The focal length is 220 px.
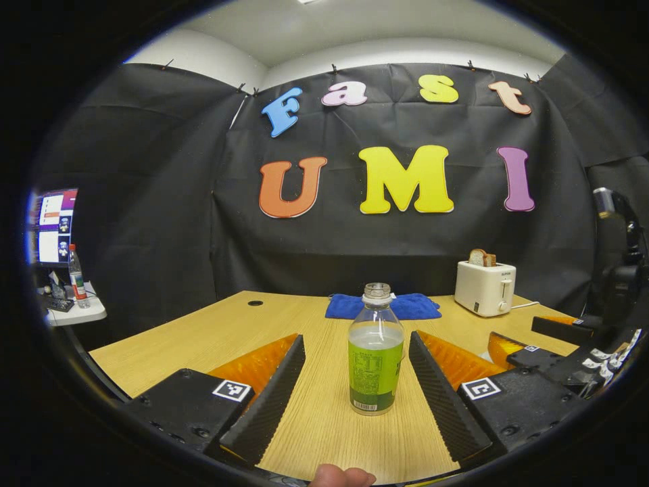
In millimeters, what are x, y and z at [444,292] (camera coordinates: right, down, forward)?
(437, 206, 687)

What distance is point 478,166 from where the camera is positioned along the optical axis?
640mm

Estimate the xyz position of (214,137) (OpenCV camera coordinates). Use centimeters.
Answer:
(-58.2, -60.5, 87.6)

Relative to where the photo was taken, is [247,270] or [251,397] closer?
[251,397]

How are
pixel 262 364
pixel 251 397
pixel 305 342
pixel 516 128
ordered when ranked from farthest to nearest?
pixel 516 128 > pixel 305 342 > pixel 262 364 > pixel 251 397

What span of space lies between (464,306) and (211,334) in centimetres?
71.3

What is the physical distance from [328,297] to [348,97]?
102.9 centimetres

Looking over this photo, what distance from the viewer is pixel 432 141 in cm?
69.8

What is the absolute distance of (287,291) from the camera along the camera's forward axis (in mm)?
826

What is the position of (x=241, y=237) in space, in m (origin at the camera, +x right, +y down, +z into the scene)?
(-0.360, -0.030, 0.881)

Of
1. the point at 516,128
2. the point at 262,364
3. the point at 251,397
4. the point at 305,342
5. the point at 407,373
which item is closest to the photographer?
the point at 251,397

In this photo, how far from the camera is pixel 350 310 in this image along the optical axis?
1.975 ft

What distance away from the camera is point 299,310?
24.88 inches

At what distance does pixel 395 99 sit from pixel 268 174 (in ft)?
2.295

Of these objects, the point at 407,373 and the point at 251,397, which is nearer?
the point at 251,397

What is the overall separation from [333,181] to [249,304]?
0.589m

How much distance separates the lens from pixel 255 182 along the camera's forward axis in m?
0.886

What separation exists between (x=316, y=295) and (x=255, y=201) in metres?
0.506

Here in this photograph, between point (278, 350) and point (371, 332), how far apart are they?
0.091m

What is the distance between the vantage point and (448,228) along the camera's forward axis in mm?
676

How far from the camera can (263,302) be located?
28.07 inches

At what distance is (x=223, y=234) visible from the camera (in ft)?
3.000

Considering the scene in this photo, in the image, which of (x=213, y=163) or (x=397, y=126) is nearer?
(x=397, y=126)
